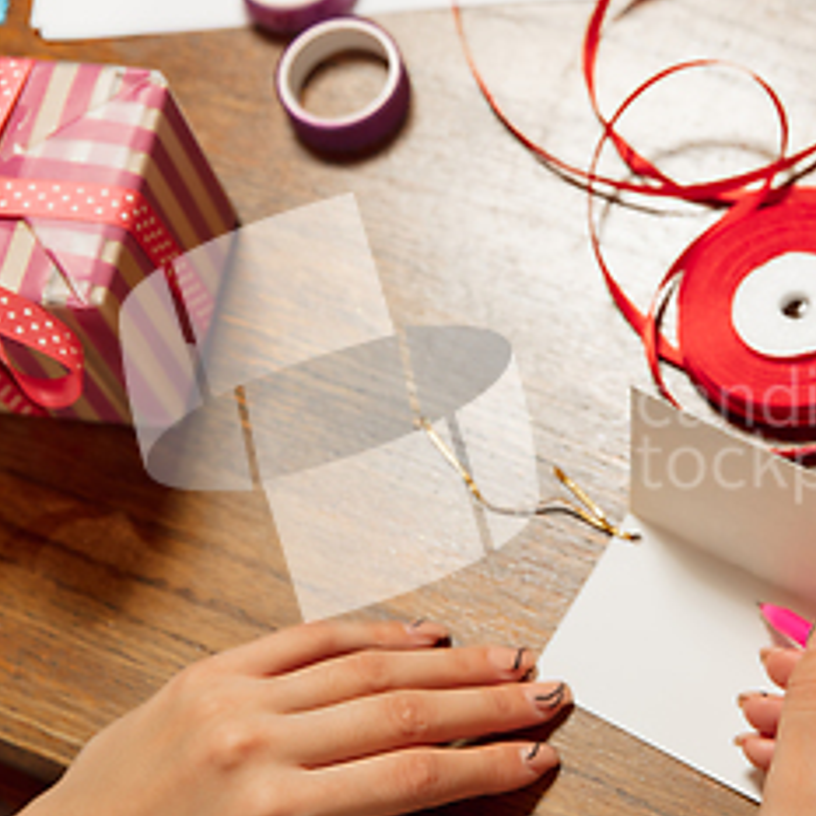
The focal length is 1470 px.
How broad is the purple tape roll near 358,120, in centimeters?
roughly 4.7 centimeters
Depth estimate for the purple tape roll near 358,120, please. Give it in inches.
roughly 21.0 inches
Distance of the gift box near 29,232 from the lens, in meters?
roughly 0.457 meters
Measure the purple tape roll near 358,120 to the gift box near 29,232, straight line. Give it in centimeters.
roughly 13.0 centimeters
